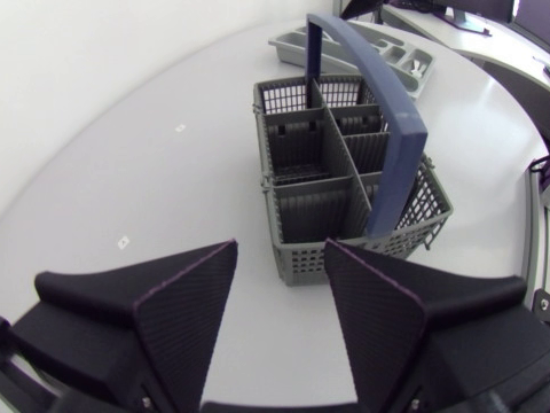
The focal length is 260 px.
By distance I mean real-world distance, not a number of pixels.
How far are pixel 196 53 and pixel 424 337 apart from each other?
2.640ft

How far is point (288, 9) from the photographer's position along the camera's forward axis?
0.846 meters

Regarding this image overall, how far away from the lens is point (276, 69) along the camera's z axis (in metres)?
0.535

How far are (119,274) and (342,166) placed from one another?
0.222 meters

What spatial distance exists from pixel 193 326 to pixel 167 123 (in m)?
0.470

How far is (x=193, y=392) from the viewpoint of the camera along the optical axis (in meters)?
0.065

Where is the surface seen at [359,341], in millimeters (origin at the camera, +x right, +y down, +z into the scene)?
(27, 44, 73)

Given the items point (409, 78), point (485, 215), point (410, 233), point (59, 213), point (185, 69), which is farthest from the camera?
point (185, 69)

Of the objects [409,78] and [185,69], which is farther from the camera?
[185,69]

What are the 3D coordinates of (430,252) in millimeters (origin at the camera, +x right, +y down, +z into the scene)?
(192, 61, 279)

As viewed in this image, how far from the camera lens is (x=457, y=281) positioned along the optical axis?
0.050 meters

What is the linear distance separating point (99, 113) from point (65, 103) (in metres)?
0.101

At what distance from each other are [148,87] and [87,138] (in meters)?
0.200

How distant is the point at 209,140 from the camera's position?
1.360 feet

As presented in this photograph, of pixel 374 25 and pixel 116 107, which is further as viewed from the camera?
pixel 374 25

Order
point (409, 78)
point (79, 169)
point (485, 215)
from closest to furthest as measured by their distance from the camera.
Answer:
point (485, 215) < point (79, 169) < point (409, 78)

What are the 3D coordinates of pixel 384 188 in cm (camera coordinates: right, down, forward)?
(6.1, -0.9, 13.6)

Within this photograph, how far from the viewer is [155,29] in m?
0.503

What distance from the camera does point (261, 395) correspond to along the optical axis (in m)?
0.213

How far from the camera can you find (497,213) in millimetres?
293

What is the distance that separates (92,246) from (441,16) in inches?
64.62

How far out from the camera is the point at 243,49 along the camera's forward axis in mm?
616

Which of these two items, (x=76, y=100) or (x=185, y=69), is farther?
(x=185, y=69)
